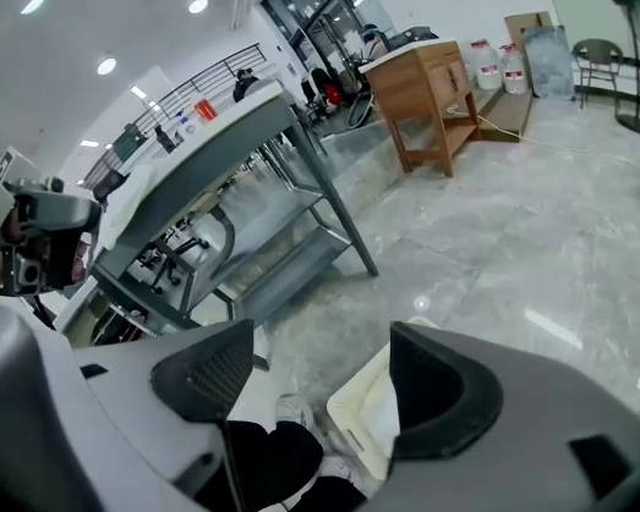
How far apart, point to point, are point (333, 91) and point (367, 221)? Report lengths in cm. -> Looks like 498.3 cm.
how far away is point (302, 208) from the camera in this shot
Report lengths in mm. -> Close to 618 mm.
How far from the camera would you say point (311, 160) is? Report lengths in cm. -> The depth is 47.5 cm.
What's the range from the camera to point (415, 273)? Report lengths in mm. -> Depth: 722 mm.
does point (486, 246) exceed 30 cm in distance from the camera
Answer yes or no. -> Yes
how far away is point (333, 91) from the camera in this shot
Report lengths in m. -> Roughly 3.792 m.
